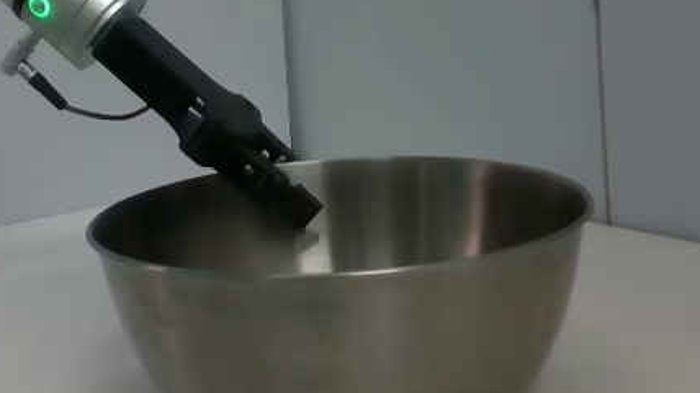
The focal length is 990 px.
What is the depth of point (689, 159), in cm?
64.7
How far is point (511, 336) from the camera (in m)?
0.371
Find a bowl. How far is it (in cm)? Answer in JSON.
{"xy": [349, 320], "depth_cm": 35.0}
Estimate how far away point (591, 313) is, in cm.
54.2
